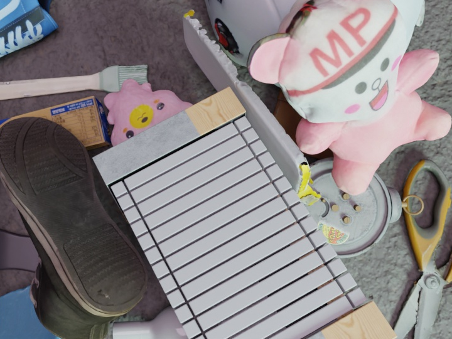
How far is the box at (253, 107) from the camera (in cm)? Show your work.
Opposite edges: (183, 23), (319, 198)
True span ≈ 22.2 cm
Span in pixels = √((319 - 183)² + (198 - 23)²) = 222 px
Focal length ≈ 580 px
Depth = focal length · true span / span in pixels = 580 · 22.2 / 222 = 58.0 cm
